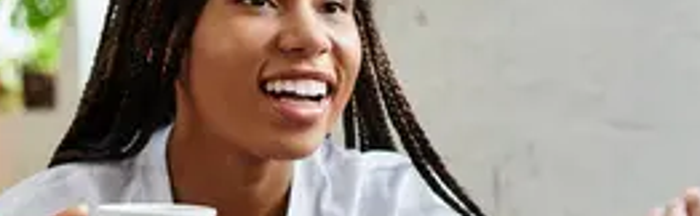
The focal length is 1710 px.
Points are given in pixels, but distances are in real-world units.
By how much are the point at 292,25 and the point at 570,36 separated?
2.16 ft

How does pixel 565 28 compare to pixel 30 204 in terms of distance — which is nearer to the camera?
pixel 30 204

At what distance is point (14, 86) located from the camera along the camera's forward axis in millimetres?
4801

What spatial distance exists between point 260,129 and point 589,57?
652mm

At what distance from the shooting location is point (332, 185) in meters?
1.43

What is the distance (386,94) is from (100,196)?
0.25 m

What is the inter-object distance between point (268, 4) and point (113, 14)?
15 cm

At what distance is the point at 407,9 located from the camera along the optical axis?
7.53 ft

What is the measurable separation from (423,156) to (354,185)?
0.07 metres

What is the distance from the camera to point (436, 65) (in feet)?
7.27

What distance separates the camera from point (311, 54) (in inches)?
50.0

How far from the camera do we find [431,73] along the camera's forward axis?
2232 millimetres

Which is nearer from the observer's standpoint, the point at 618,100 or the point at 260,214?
the point at 260,214

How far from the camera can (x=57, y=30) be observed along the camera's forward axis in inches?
174

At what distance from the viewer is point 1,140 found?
5182 mm

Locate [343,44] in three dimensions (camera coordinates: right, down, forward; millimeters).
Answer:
(-5, -49, 1296)

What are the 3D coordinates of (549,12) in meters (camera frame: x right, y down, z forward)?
(0.22, -0.11, 1.91)

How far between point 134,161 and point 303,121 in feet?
0.64

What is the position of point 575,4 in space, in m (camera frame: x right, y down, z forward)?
(0.25, -0.11, 1.85)

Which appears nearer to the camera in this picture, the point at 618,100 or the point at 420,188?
the point at 420,188
